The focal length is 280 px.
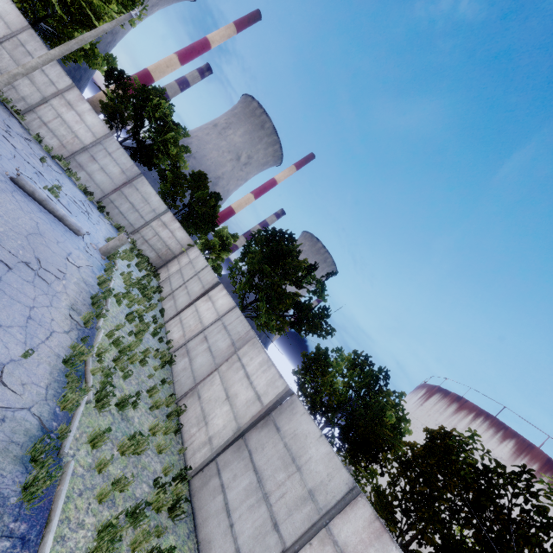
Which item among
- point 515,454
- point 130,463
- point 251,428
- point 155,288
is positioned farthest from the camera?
point 515,454

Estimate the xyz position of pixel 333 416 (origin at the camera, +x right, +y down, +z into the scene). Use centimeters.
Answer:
(274, 680, 1339)

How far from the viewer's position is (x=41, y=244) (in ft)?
29.6

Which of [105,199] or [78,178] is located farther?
[105,199]

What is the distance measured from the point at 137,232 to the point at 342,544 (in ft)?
69.2

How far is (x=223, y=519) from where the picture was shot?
254 inches

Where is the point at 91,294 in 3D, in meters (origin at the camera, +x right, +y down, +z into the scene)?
(-6.55, 0.63, 9.77)

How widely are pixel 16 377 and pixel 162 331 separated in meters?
9.08

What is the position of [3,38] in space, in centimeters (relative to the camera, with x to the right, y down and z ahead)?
(-1451, -1267, 1472)

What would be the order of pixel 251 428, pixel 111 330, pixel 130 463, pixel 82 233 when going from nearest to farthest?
1. pixel 130 463
2. pixel 251 428
3. pixel 111 330
4. pixel 82 233

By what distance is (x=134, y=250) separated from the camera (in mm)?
19484

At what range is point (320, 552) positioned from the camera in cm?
527

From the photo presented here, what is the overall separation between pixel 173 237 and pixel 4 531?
2000 cm

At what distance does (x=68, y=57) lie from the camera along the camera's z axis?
18219 millimetres

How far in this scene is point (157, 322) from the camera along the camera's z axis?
557 inches

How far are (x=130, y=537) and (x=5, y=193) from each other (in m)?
10.6

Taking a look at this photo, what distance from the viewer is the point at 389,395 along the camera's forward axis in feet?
44.7

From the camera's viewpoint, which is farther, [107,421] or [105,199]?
[105,199]

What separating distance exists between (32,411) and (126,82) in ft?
87.8

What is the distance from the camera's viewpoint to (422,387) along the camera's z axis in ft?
248

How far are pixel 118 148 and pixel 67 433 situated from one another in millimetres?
19141

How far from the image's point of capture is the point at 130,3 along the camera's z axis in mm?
18031

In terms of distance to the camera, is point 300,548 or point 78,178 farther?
point 78,178
